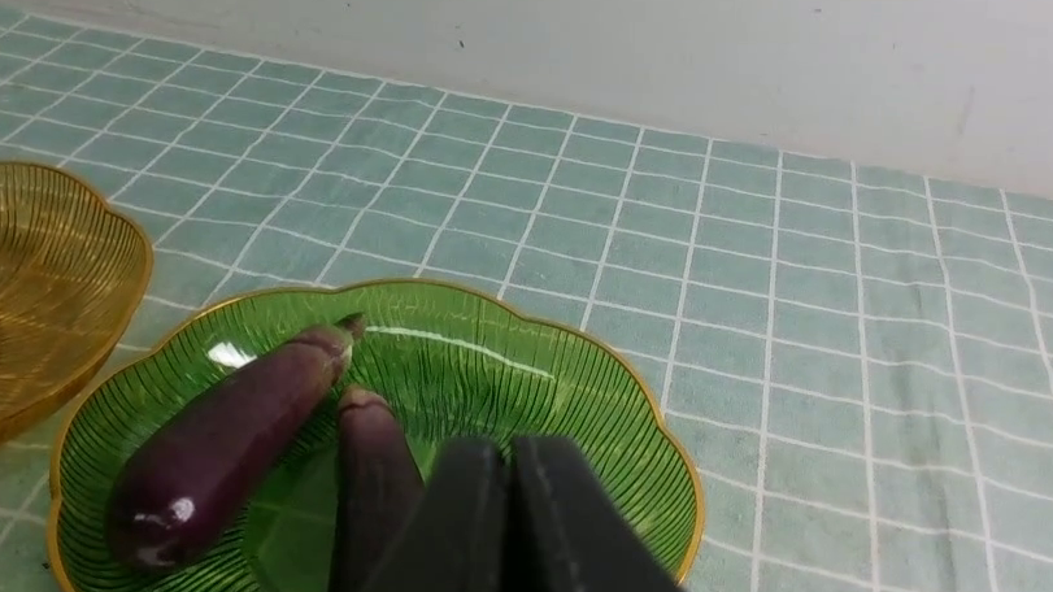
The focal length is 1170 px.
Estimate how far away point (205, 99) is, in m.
0.810
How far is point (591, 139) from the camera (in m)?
0.801
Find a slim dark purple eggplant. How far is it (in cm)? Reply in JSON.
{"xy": [194, 473], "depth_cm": 44.0}
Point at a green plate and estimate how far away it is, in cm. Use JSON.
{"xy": [477, 369], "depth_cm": 54.1}
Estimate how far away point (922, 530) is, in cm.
50.1
